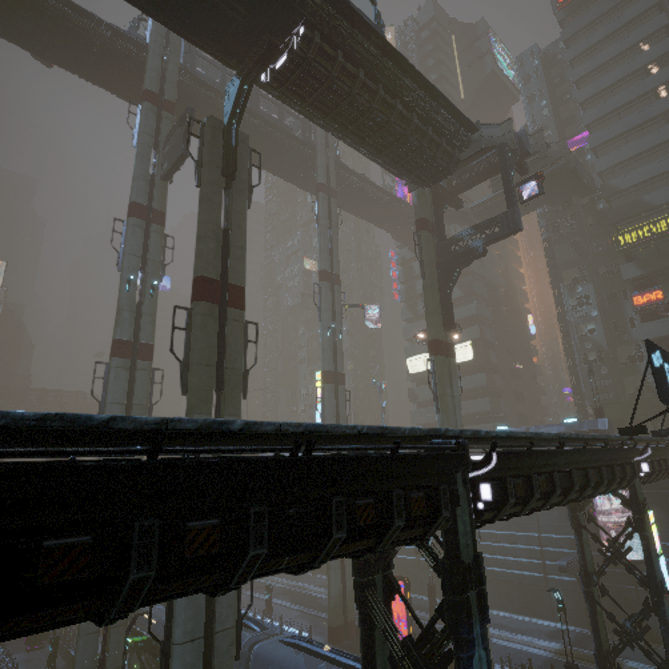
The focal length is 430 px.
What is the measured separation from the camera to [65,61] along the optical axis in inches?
1284

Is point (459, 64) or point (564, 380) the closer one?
point (459, 64)

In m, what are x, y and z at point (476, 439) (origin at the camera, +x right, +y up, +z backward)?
(3.61, -2.65, -10.62)

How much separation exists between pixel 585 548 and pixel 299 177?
3954 centimetres

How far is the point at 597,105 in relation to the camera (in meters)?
43.6

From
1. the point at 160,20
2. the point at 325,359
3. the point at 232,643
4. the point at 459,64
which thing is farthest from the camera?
the point at 459,64

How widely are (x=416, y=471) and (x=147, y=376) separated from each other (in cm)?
2170

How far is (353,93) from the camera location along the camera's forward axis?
64.4ft

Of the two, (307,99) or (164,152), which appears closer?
(307,99)

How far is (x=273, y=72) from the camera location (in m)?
18.8

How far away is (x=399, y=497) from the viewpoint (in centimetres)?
706

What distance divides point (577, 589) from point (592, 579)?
14426 millimetres

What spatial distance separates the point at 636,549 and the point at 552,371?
53574 mm

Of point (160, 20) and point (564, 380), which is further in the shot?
point (564, 380)

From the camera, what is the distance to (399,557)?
41309mm

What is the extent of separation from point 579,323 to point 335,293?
2579 centimetres

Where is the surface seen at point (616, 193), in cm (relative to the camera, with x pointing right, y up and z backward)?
(2806, 1400, -4097)

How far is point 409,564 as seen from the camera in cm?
4026

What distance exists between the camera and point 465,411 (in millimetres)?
51385

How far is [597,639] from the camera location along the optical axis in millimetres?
17260

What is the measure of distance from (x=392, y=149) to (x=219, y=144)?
362 inches

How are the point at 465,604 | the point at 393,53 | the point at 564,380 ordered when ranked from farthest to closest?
1. the point at 564,380
2. the point at 393,53
3. the point at 465,604

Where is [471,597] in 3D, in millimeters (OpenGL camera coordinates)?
(2749, -5272, -8394)
